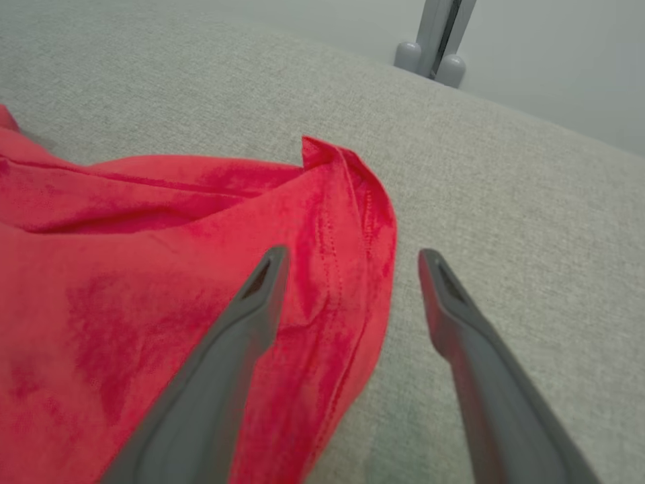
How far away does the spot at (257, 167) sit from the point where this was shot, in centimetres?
15.7 centimetres.
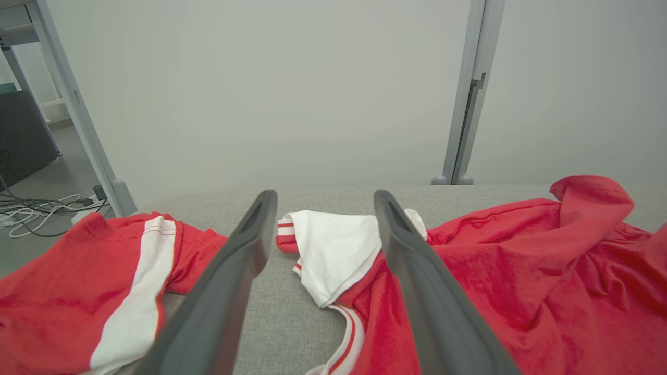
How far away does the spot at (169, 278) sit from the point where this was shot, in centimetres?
22.9 centimetres.
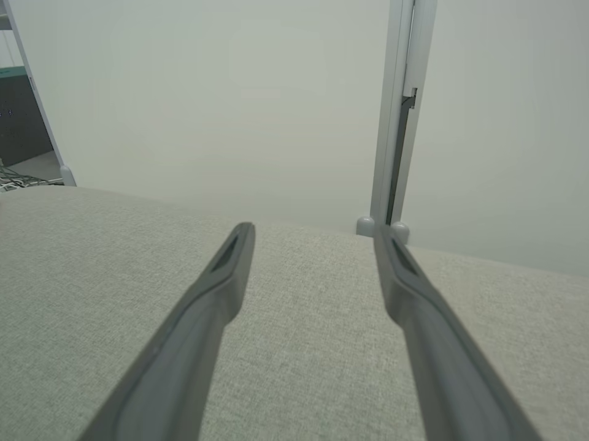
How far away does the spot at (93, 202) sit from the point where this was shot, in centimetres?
46.2 centimetres.
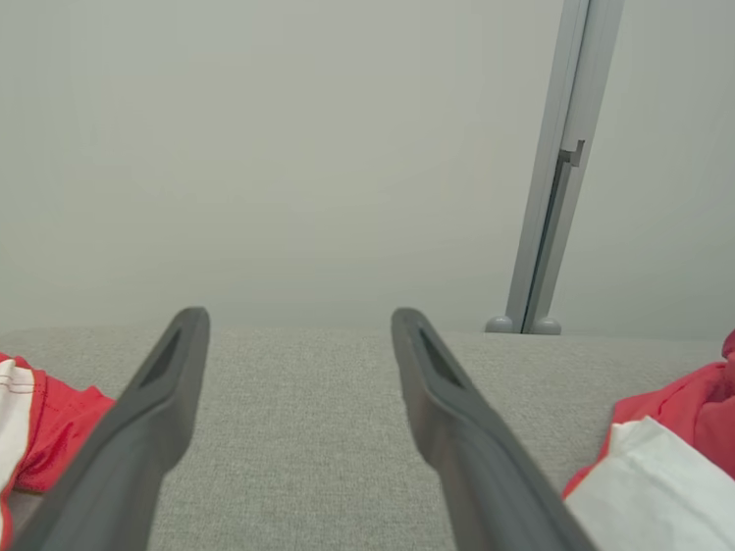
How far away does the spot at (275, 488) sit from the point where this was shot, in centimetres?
25.5 centimetres.
